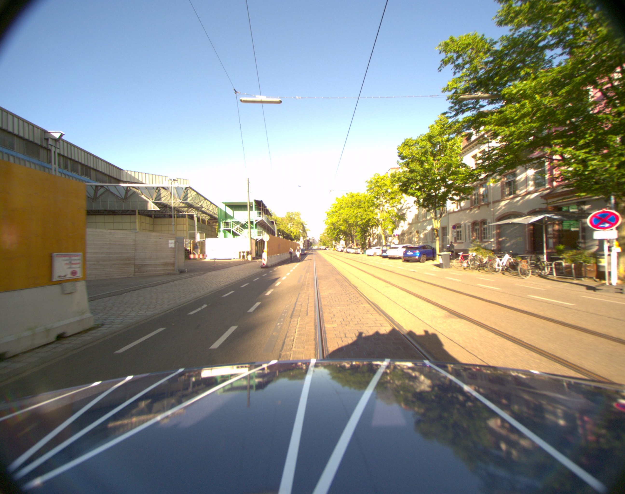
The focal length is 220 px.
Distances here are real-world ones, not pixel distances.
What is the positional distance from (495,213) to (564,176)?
33.7 feet

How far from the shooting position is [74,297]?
4.37 metres

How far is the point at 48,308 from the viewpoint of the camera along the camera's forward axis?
155 inches

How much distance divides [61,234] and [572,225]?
75.3 ft

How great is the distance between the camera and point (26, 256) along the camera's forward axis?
144 inches

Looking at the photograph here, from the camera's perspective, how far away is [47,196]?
3.93m

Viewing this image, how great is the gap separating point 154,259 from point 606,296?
61.0ft

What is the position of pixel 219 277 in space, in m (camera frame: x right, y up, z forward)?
(-5.76, -1.72, 13.35)

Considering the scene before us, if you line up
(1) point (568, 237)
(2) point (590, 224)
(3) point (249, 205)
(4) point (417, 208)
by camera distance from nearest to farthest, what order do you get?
(2) point (590, 224), (1) point (568, 237), (3) point (249, 205), (4) point (417, 208)

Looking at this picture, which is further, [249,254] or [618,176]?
[249,254]

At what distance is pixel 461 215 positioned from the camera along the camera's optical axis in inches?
879

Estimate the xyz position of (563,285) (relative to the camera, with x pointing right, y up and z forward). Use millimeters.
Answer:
(8682, -1251, 7625)

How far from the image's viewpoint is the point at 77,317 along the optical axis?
435 centimetres

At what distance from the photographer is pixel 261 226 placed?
128 ft

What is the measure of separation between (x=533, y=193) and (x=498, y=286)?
12.2 m

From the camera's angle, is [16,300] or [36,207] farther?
[36,207]

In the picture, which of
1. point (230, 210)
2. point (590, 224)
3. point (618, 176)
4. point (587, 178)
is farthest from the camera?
point (230, 210)

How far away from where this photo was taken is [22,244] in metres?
3.60

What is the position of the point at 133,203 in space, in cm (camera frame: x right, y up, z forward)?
(-2080, 530, 2537)

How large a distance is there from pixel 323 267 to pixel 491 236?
1456cm

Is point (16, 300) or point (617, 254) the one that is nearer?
point (16, 300)

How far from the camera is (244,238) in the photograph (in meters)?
29.7

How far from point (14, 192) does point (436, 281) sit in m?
11.4
